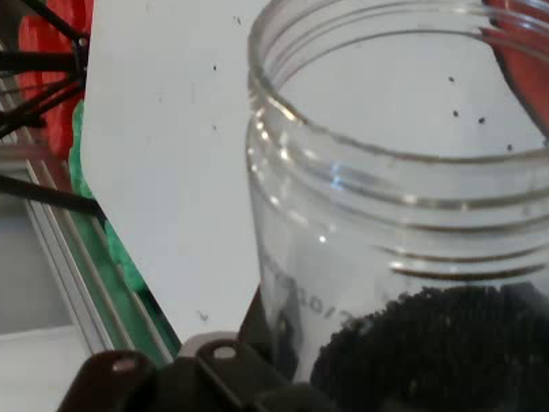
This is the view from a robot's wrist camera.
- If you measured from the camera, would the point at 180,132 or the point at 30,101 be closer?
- The point at 180,132
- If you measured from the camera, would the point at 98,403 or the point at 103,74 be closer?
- The point at 98,403
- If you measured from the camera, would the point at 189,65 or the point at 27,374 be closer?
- The point at 189,65
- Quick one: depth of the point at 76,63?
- Approximately 0.854 m
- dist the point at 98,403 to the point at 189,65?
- Approximately 0.418 m
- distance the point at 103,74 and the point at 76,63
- Approximately 0.188 m
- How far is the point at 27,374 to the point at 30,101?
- Approximately 0.269 m
